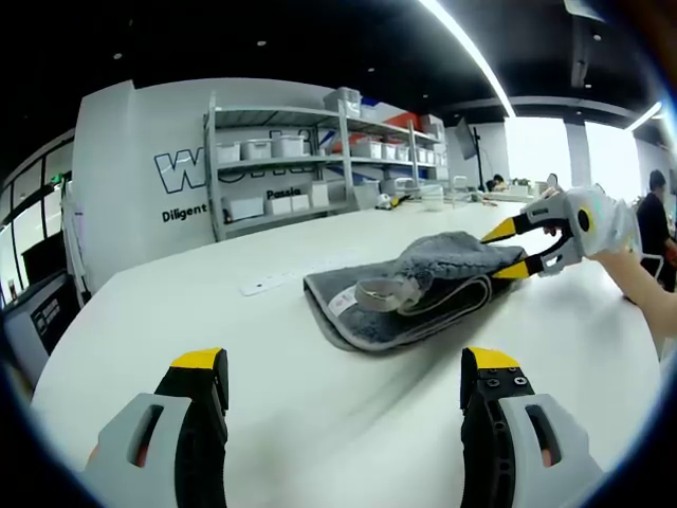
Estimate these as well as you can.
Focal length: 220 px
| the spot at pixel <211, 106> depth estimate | 4.5 feet. |
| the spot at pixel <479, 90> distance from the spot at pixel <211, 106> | 16.0 feet. |
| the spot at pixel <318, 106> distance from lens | 9.0 feet. |
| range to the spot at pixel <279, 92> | 7.6 feet. |
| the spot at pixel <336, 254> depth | 1.6 feet. |
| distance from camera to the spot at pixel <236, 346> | 0.7 feet. |
